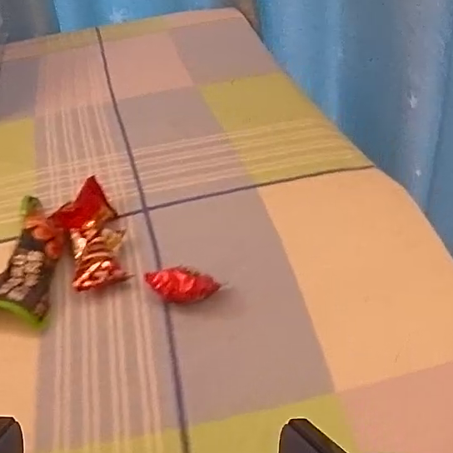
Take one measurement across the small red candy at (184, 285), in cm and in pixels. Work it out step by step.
Actual span ≈ 3.9 cm
Edge pixels: (148, 285), (220, 285)
Span in pixels = 220 - 148 = 72 px
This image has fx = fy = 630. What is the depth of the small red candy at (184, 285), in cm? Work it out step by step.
Distance from the camera = focal length * actual span / span in pixels = 630 * 3.9 / 72 = 34.1 cm
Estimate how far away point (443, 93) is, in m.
0.765
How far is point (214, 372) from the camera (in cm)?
31.2
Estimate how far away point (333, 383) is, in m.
0.296
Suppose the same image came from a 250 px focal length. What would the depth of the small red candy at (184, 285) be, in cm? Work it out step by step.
Distance from the camera = focal length * actual span / span in pixels = 250 * 3.9 / 72 = 13.5 cm
